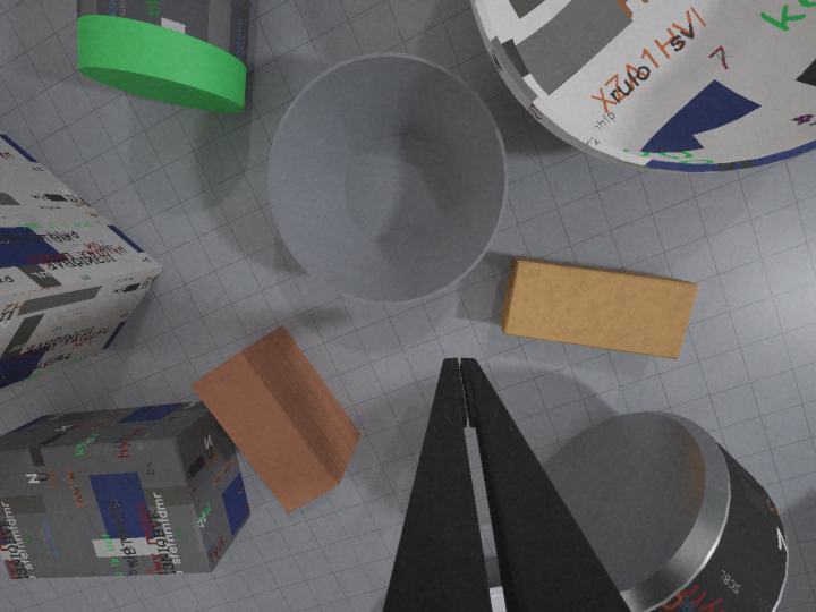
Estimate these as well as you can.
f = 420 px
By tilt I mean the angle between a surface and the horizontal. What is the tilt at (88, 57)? Approximately 22°.
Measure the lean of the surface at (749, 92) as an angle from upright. Approximately 51°.
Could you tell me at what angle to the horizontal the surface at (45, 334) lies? Approximately 90°.
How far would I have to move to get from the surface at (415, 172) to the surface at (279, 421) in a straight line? Approximately 0.12m.
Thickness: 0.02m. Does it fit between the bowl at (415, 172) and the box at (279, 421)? Yes.
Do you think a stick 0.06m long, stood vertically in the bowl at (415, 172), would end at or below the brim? No.
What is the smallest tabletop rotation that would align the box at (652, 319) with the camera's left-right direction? Approximately 7°.
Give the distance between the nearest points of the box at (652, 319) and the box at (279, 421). Approximately 0.09m.
